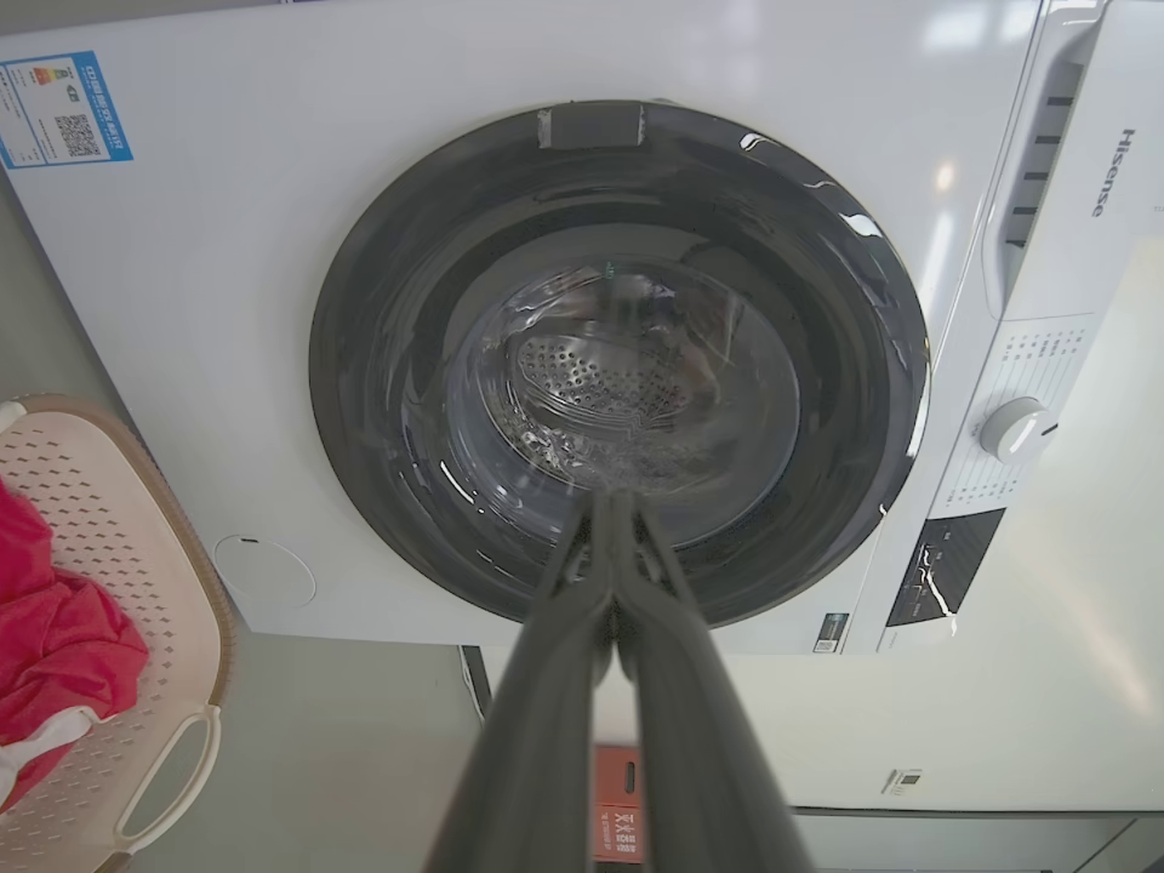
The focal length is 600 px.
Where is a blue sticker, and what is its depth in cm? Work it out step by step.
Location: (47, 109)
Edge pixels: (39, 58), (53, 165)
Span in pixels = sqrt((53 - 39)**2 + (165 - 58)**2) = 108 px
Actual span ~ 8.1 cm
Distance from the camera = focal length * actual span / span in pixels = 600 * 8.1 / 108 = 45.0 cm
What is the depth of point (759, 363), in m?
0.527
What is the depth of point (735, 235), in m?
0.452
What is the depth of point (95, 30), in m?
0.425
